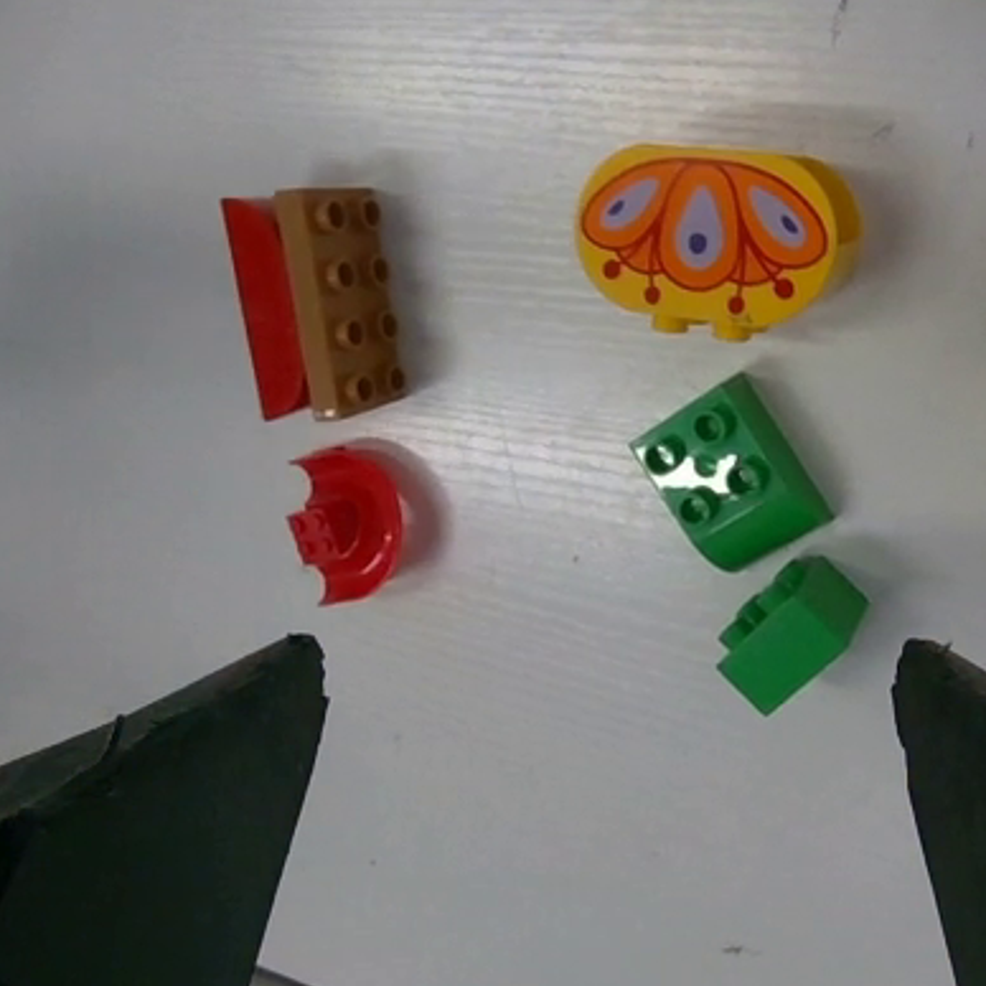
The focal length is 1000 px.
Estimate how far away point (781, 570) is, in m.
0.276
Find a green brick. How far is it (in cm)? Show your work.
Location: (717, 458)
Endpoints: (686, 406), (775, 548)
Span in pixels = √((775 - 686)² + (548 - 406)²) = 168 px
Real span ≈ 4.5 cm
Depth = focal length × real span / span in pixels = 1000 × 4.5 / 168 = 26.8 cm
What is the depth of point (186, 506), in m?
0.360
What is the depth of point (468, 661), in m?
0.334
